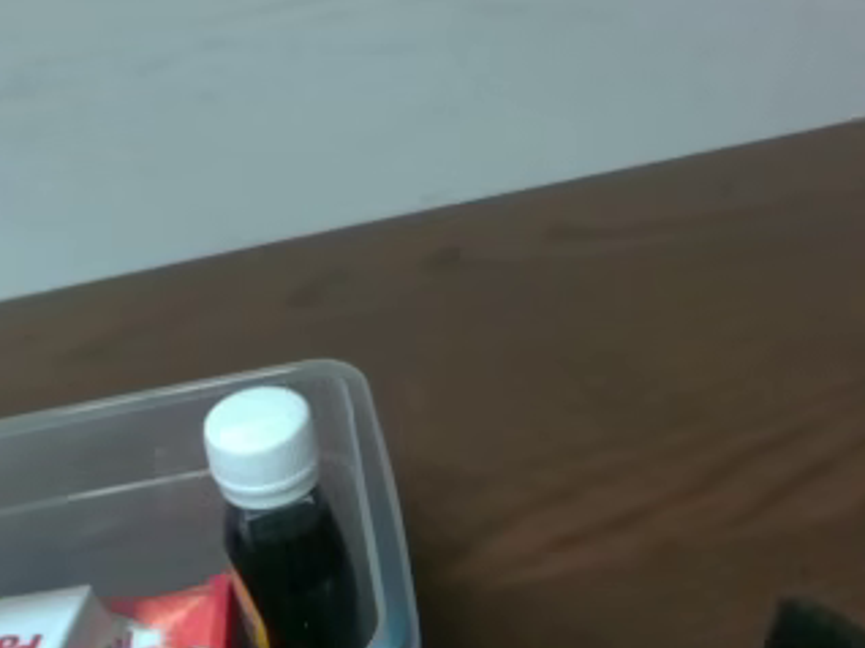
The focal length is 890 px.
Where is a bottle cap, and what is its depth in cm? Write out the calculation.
Position in the image: (259, 436)
Edge pixels: (250, 391), (273, 509)
Size in the image = sqrt((273 - 250)**2 + (509 - 391)**2) = 120 px
Actual size ~ 3.1 cm
Depth = focal length * actual size / size in the image = 890 * 3.1 / 120 = 23.0 cm
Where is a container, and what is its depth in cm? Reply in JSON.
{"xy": [61, 496], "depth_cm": 28.9}
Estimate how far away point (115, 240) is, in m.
0.612
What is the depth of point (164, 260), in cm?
62.2
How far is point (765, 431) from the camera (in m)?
0.352
